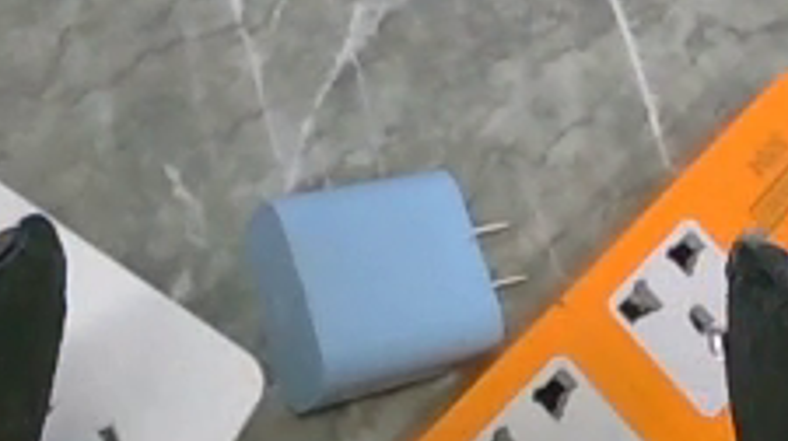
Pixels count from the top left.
**Question:** If the orange power strip @ 677,358 were spun around to face directly away from the white square adapter @ 82,428, which side of the picture would it be facing, left or right?
**Answer:** right

**Question:** Would someone who claims the orange power strip @ 677,358 lies left of the image centre be mistaken?
**Answer:** yes

**Question:** Would a gripper nudging the white square adapter @ 82,428 straight to the image's closest side edge push it right or left?
**Answer:** left

